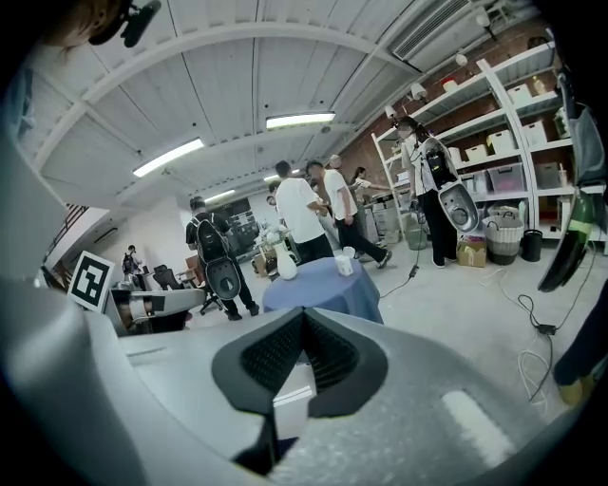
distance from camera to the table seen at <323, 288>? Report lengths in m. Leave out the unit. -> 0.539
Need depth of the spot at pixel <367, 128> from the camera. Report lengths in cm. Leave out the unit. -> 261.1
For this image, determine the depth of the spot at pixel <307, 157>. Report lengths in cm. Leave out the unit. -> 422.7
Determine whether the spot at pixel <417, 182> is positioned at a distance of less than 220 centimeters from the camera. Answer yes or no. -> Yes
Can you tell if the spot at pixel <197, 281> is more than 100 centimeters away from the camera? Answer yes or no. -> Yes
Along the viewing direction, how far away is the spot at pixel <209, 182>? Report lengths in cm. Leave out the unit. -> 346.2
